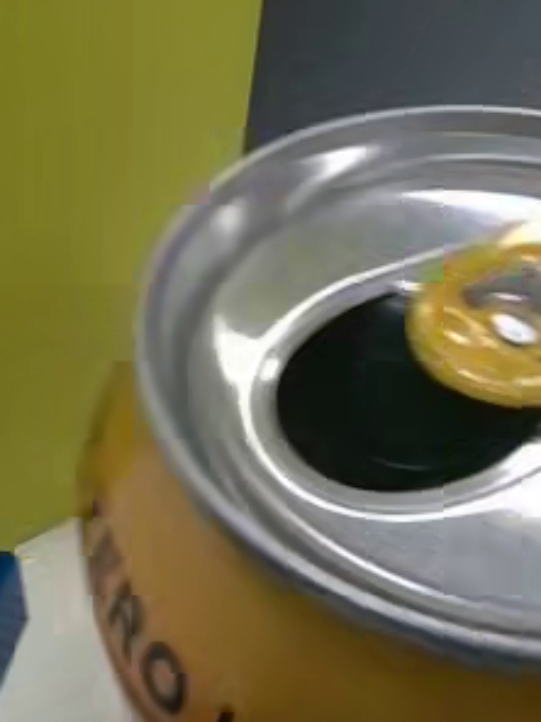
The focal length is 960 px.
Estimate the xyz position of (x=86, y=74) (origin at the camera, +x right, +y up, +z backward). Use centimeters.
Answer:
(-2.7, 4.2, -13.9)

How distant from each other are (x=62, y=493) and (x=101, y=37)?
10.1cm

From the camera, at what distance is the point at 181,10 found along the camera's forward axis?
0.476 feet

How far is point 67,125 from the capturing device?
0.467ft

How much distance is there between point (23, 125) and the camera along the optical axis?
0.138m

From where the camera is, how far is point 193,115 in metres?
0.160

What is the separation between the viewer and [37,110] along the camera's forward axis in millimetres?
138

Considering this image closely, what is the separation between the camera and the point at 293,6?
6.987 feet

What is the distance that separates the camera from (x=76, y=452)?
0.641 feet

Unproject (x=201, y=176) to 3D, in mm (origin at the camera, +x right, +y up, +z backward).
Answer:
(-12, 33, -171)

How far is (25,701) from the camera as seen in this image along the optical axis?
0.180m

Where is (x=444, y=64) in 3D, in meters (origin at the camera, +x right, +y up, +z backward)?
(0.360, 0.614, -1.934)

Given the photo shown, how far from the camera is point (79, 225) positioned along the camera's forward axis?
157 millimetres

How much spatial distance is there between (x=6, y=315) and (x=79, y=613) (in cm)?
6.6
